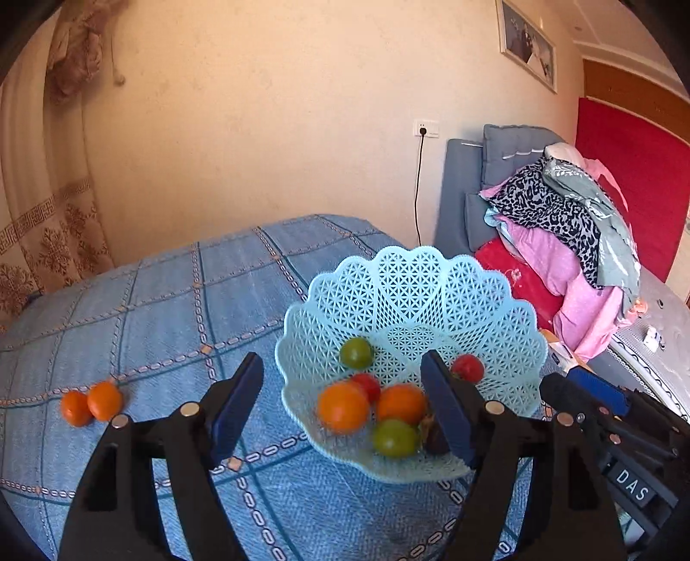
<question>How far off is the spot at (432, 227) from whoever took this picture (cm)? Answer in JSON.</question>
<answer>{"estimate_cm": 151.9}</answer>
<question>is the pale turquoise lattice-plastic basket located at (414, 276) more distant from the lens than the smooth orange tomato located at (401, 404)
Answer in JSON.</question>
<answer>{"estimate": true}</answer>
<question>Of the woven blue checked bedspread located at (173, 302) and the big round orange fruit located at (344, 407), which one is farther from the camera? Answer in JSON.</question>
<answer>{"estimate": "woven blue checked bedspread"}</answer>
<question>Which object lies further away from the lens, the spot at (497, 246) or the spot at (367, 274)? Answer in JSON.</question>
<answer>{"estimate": "spot at (497, 246)"}</answer>
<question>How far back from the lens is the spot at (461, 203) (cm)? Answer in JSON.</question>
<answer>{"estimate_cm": 130.6}</answer>
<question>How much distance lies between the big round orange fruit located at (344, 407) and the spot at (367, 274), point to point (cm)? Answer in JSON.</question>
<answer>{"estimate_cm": 15.5}</answer>
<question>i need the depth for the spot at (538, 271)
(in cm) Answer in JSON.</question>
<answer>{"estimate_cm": 99.7}</answer>
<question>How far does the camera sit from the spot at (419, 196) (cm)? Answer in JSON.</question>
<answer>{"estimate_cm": 135.6}</answer>
